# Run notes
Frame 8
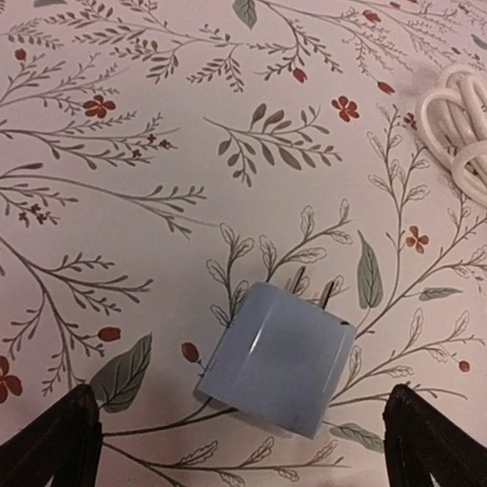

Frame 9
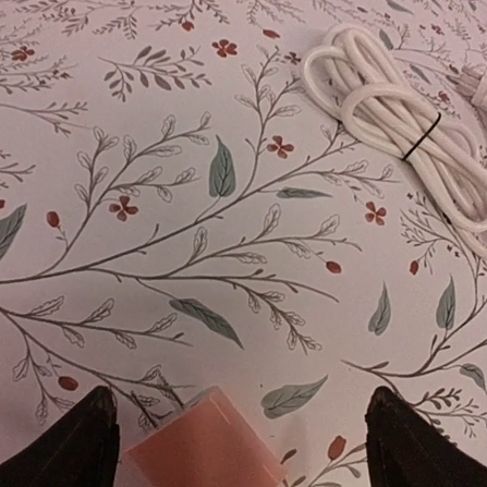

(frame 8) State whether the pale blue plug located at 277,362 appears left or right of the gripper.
right
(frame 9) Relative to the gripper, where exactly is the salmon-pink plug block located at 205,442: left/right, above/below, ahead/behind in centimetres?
left by 1.2 centimeters, then down by 2.5 centimeters, then forward by 0.5 centimeters
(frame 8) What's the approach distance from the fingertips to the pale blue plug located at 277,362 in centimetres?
2.0 centimeters
